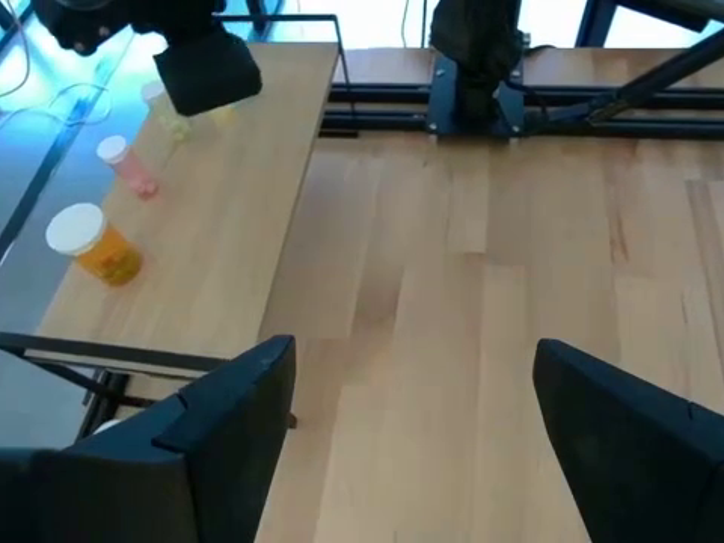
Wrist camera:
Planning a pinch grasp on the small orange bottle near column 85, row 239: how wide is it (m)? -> Somewhere near 0.042m.
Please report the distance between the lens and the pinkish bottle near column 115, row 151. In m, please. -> Maybe 0.433m.
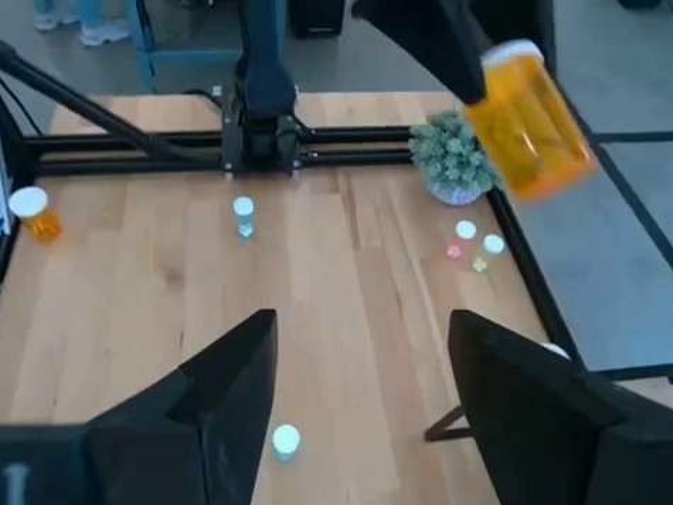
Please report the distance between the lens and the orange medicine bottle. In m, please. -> Maybe 0.214m.
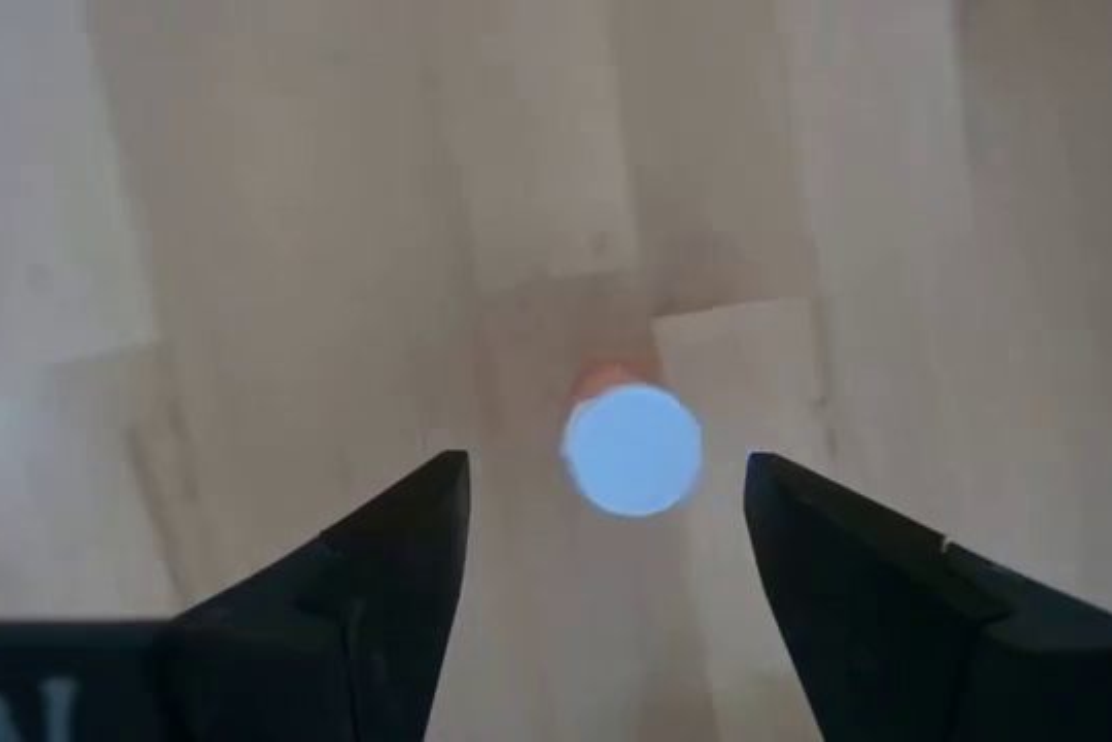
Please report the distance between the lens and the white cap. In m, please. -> Maybe 0.133m.
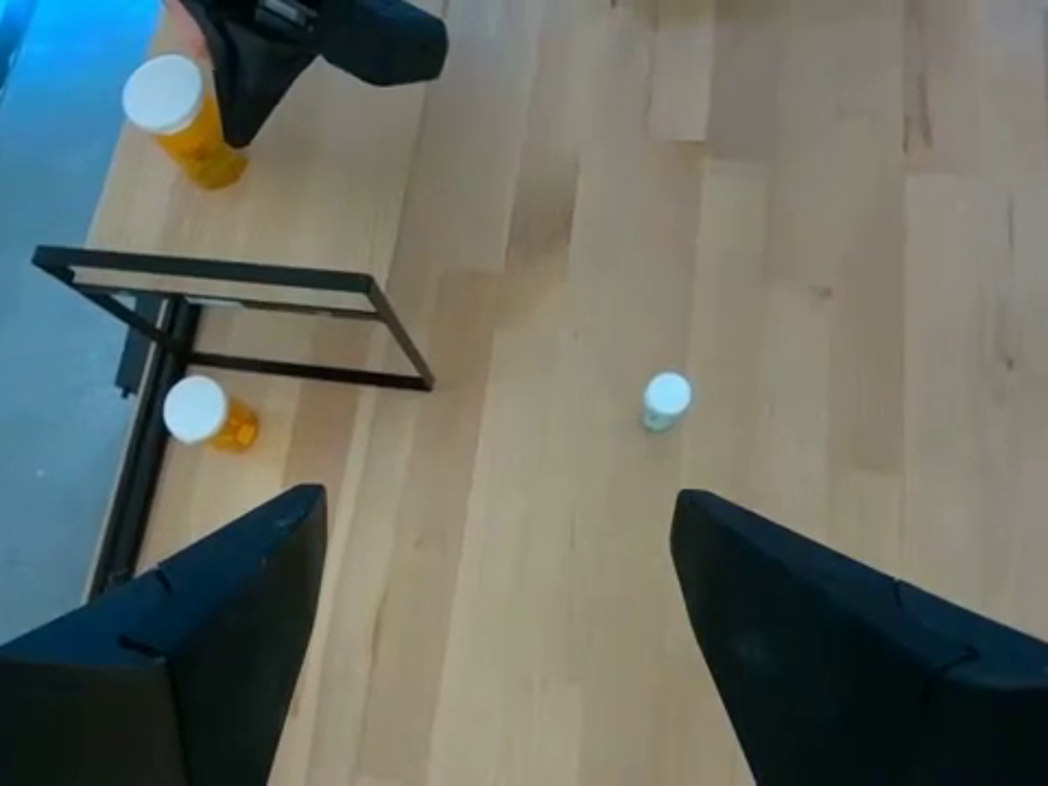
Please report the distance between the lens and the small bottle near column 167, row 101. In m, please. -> Maybe 0.382m.
